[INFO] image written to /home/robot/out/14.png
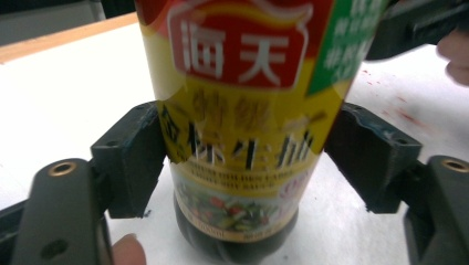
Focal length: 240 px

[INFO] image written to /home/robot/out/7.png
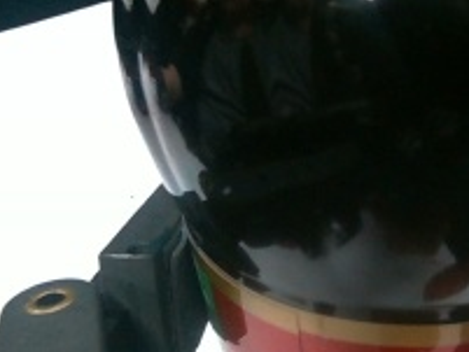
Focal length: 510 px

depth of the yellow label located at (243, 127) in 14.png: 5.3 cm
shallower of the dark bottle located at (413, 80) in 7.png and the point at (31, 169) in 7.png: the dark bottle located at (413, 80) in 7.png
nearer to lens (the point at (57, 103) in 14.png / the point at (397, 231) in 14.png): the point at (397, 231) in 14.png
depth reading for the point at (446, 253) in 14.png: 5.1 cm
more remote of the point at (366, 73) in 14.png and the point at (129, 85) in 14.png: the point at (366, 73) in 14.png
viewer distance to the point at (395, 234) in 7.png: 5.2 cm
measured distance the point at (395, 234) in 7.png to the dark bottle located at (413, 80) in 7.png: 1.7 cm
